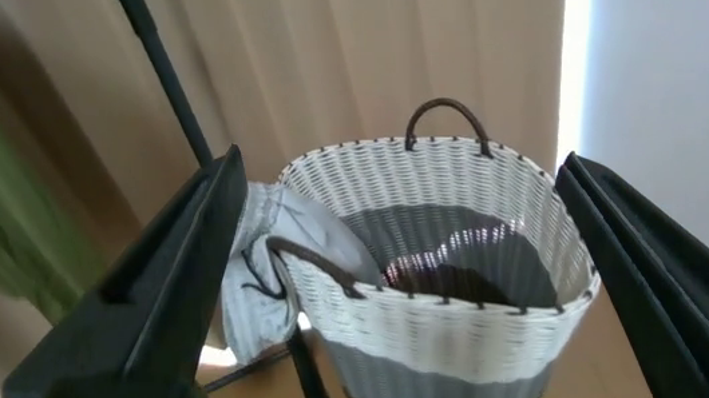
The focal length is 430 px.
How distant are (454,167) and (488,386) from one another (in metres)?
0.341

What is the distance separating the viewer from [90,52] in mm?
661

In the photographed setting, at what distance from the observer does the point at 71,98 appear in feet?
2.216

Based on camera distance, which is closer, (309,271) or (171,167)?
(309,271)

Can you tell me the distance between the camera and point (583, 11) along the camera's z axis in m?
0.825

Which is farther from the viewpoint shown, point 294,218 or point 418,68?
point 418,68

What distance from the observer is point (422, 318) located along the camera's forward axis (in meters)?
0.439

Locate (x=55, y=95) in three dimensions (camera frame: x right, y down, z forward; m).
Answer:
(-0.455, -0.158, 0.666)

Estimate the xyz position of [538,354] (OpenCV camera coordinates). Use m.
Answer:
(0.192, 0.162, 0.443)

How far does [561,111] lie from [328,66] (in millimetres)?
567

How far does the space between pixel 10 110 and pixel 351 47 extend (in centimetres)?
54.4

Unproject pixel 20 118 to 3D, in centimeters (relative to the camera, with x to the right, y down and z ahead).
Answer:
(-50.5, -12.3, 66.4)

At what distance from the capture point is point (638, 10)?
731mm

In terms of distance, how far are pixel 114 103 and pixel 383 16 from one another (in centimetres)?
47.6

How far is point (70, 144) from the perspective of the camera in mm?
705

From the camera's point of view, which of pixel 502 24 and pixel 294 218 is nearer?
pixel 294 218

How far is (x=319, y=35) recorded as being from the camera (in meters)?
0.767

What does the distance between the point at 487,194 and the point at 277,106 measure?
1.374ft

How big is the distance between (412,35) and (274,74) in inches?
10.43

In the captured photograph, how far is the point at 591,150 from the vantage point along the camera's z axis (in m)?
0.957

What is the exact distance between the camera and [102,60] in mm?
672
